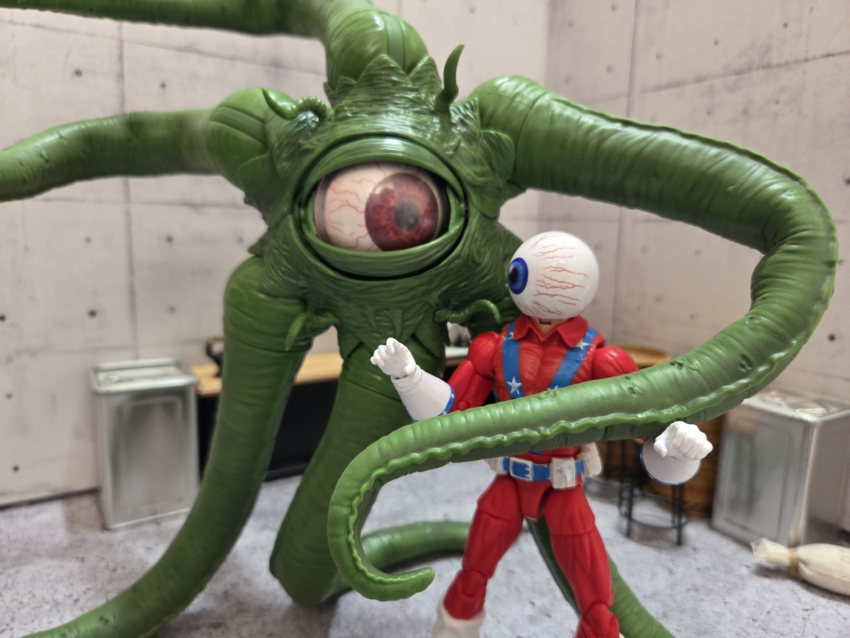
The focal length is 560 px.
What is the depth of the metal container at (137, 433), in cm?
31.5
